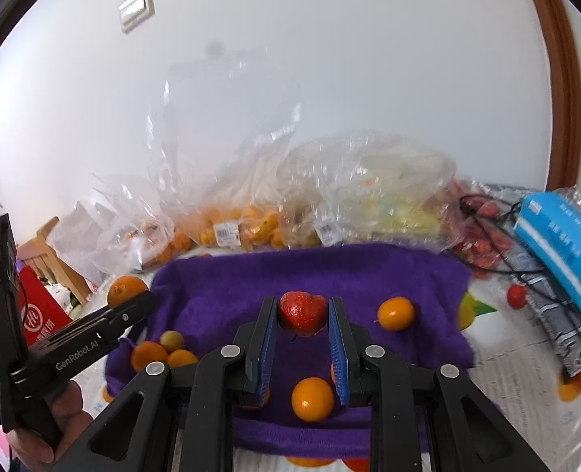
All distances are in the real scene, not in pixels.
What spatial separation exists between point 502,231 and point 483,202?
5.7 centimetres

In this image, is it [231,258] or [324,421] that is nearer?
[324,421]

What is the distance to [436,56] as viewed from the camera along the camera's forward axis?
10.57 inches

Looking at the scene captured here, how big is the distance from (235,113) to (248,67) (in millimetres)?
60

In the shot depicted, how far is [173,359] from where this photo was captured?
19.9cm

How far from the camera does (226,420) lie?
0.051 meters

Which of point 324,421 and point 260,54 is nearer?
point 324,421

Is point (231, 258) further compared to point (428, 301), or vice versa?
point (231, 258)

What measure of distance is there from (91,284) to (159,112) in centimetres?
55.5

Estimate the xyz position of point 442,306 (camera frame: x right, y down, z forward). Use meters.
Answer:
(0.133, 0.062, 0.183)

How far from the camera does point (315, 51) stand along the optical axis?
31.3cm

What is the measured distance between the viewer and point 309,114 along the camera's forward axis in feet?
1.237

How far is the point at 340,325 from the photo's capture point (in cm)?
9.3

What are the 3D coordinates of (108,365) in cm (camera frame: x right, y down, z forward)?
(-20.5, 14.0, 19.2)

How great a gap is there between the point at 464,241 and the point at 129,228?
0.470 metres

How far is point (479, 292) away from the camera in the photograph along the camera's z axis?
0.206 m

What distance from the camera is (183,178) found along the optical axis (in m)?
0.203

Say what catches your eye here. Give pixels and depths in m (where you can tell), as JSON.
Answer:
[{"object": "towel", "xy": [310, 273], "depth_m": 0.293}, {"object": "blue tissue pack", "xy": [565, 245]}, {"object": "small orange", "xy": [312, 399], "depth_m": 0.151}, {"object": "red strawberry", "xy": [302, 313], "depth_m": 0.109}, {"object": "wooden chair", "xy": [49, 252]}, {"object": "red box", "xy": [36, 313]}]
